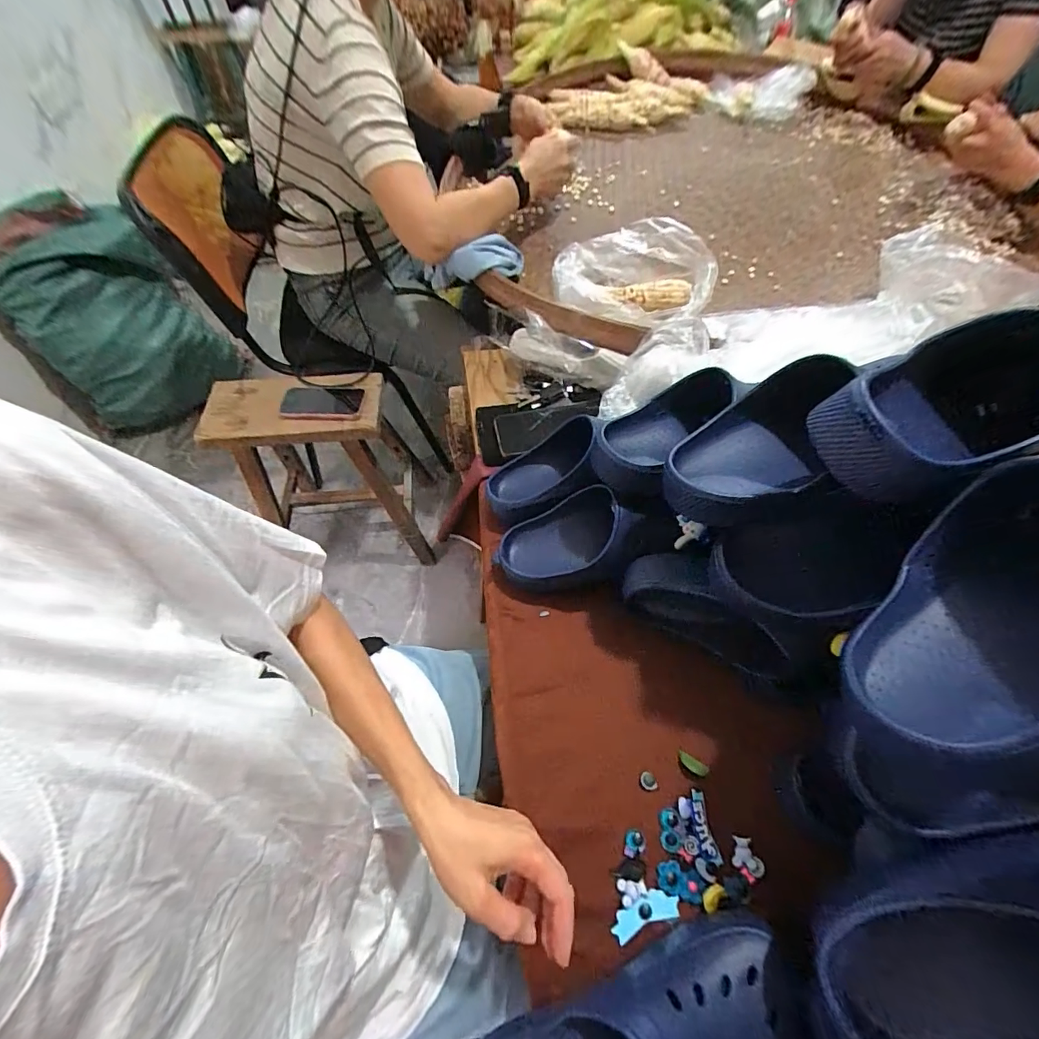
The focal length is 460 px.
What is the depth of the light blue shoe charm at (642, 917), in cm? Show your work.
Opposite edges: (611, 932), (677, 898)
Actual size ≈ 6.6 cm
Apparent size = √((677 - 611)² + (932 - 898)²) = 74 px
Depth = focal length · actual size / apparent size = 460 · 6.6 / 74 = 41.0 cm
